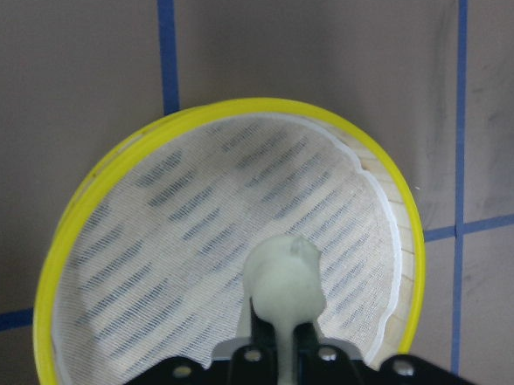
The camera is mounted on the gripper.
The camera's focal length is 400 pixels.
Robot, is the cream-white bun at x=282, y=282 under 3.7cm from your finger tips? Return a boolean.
true

